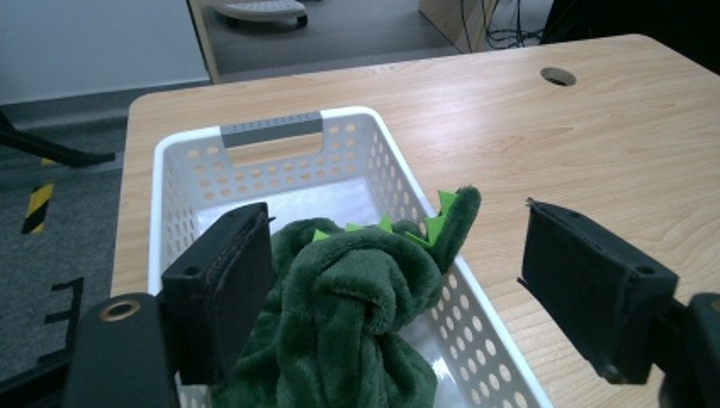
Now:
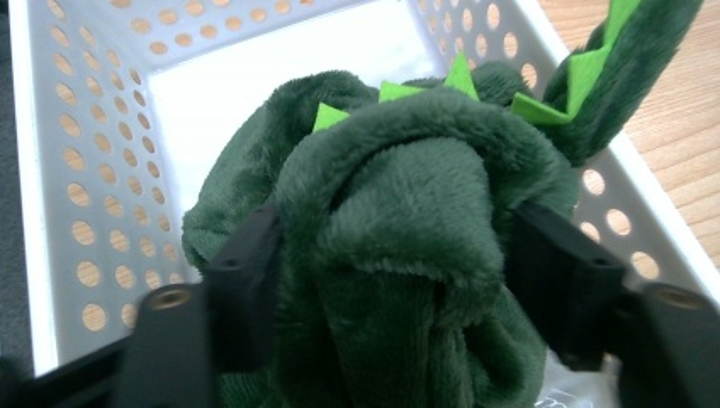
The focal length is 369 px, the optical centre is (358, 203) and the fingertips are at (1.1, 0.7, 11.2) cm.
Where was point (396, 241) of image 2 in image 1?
[349, 280]
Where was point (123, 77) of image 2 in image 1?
[186, 210]
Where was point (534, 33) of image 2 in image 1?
[423, 208]
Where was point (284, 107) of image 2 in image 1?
[291, 234]
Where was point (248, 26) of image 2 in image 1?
[266, 188]
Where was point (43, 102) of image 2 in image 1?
[162, 220]
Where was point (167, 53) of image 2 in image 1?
[213, 199]
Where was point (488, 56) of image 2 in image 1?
[404, 217]
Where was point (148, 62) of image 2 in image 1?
[200, 203]
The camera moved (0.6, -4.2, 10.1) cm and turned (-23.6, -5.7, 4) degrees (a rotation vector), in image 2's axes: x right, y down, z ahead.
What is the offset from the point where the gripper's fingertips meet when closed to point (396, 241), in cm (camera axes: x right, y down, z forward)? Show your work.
Match in image 1: (349, 280)
Lens distortion: small
Corrected for the turn = (349, 280) rotated by (23.6, 5.7, -4) degrees = (386, 125)
Parallax in y = 125 - 241 = -116 px
Pixels from centre = 125 - 203 = -78 px
Depth = (focal length * move down - pixels from centre * move ahead) / parallax = (369 * (-4.2) - (-78) * 10.1) / (-116) = (-1549.8 - (-787.8)) / (-116) = -762 / (-116) = 6.6 cm
Right of the camera = (x - centre x) * depth / focal length = (396 - 358) * 6.6 / 369 = 0.7 cm
Down from the camera = (y - centre y) * depth / focal length = (241 - 203) * 6.6 / 369 = 0.7 cm
Offset = (right, down, depth) - fingertips = (0.7, 0.7, 6.6) - (1.1, 0.7, 11.2) = (-0.4, 0.0, -4.6) cm
Is that point where the fingertips would close? maybe
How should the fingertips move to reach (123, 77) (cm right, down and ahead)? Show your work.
Match in image 1: (186, 210)
Lens distortion: small
Corrected for the turn = (186, 210) rotated by (23.6, 5.7, -4) degrees = (214, 65)
Parallax in x = 214 - 123 = 91 px
Pixels from centre = 214 - 358 = -144 px
Depth = (focal length * move right - pixels from centre * move ahead) / parallax = (369 * 0.6 - (-144) * 10.1) / 91 = (221.4 - (-1454.4)) / 91 = 1675.8 / 91 = 18.4 cm
Right of the camera: about -11.9 cm
Down from the camera: about -6.4 cm
Offset = (right, down, depth) - fingertips = (-11.9, -6.4, 18.4) - (1.1, 0.7, 11.2) = (-13.0, -7.1, 7.2) cm
Is that point where the fingertips would close? no
